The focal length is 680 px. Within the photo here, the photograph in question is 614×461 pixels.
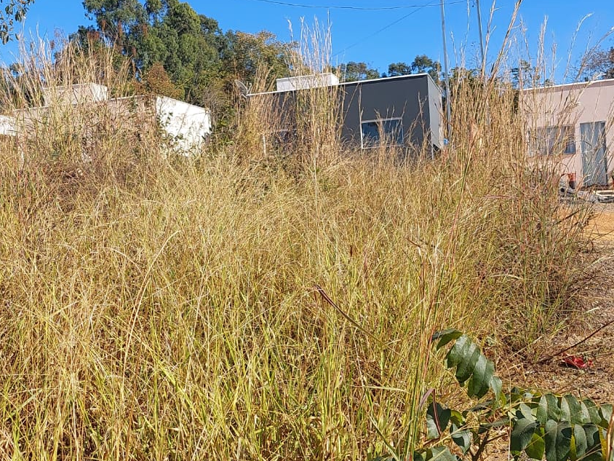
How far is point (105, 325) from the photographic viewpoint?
6.44 ft

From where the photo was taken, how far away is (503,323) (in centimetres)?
309

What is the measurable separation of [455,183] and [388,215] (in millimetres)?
308

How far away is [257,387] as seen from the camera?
1664 mm

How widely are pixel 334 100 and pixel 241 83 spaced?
191 centimetres

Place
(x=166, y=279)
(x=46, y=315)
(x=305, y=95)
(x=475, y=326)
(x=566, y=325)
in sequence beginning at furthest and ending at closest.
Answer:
(x=305, y=95)
(x=566, y=325)
(x=475, y=326)
(x=166, y=279)
(x=46, y=315)

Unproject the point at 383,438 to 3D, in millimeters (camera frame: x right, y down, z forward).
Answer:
(140, 389, 1281)

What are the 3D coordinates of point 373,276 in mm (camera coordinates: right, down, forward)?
(202, 142, 2130)

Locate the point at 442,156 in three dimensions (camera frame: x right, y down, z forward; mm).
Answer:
(783, -431, 4080)

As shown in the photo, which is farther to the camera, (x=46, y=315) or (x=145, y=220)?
(x=145, y=220)

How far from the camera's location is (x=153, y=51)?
41092mm

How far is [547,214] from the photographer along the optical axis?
3613 millimetres

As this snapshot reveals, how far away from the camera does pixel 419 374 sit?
5.01ft

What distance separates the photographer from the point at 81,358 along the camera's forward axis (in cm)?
151

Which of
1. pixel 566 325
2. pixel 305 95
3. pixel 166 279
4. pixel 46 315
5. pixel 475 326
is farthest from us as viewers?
pixel 305 95

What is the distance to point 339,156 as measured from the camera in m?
6.01

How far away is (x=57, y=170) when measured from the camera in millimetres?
4041

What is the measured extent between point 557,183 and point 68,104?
3557 mm

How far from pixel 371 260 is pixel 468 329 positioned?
0.39 m

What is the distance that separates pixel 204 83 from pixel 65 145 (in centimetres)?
2682

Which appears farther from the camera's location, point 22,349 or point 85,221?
point 85,221

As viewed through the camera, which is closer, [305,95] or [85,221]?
[85,221]

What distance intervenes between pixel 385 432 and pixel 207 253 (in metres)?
1.05
